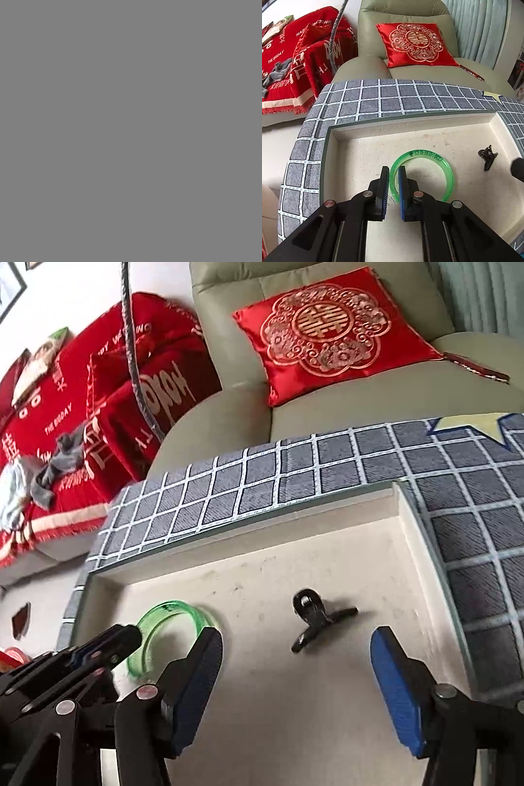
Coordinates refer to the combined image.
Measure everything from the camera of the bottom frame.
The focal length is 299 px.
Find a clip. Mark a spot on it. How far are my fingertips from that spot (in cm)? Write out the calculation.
Where the fingertips would meet: pixel (297, 640), depth ≈ 12.9 cm
Clip: pixel (318, 615), depth ≈ 16.7 cm
Ahead = object depth - fingertip depth = 16.7 - 12.9 = 3.8 cm
Right of the fingertips ≈ 1.2 cm
Down from the fingertips ≈ -0.4 cm
Straight-line distance = √(ahead² + right² + down²) = √(3.8² + 1.2² + (-0.4)²) = 4.0 cm
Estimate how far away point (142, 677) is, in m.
0.20
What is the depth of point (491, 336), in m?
0.47
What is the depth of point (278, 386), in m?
0.60
